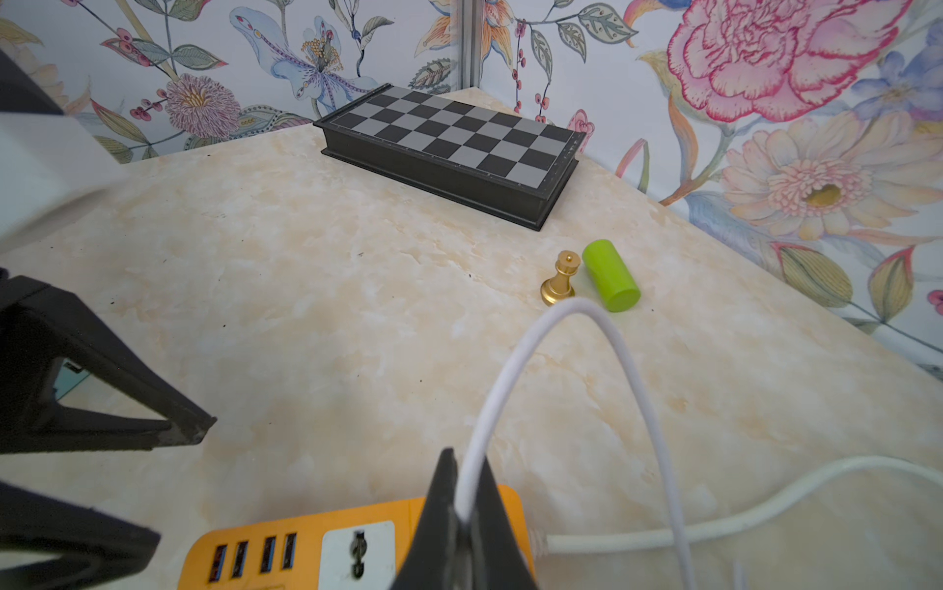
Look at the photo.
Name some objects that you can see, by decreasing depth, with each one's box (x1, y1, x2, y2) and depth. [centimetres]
black chessboard box: [314, 84, 585, 231]; 36.6 cm
gold chess piece: [540, 250, 581, 306]; 28.4 cm
green cylinder: [582, 239, 640, 312]; 26.9 cm
orange power strip: [178, 485, 535, 590]; 15.1 cm

